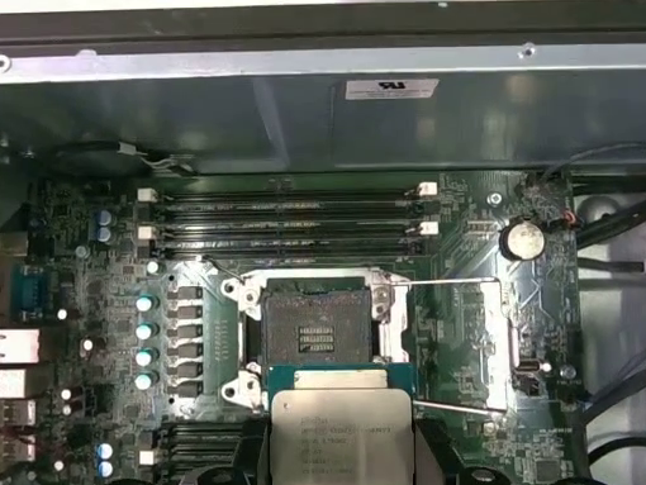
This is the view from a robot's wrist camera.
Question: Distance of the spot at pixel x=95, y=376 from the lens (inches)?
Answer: About 10.6in from the camera.

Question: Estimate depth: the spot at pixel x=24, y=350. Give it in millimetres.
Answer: That's 242mm.

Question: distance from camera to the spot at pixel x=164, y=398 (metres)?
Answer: 0.269m or so.

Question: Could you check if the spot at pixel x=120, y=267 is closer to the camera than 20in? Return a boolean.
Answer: true

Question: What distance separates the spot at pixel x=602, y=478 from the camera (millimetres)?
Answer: Estimated at 280mm.

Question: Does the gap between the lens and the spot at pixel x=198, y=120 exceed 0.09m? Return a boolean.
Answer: true

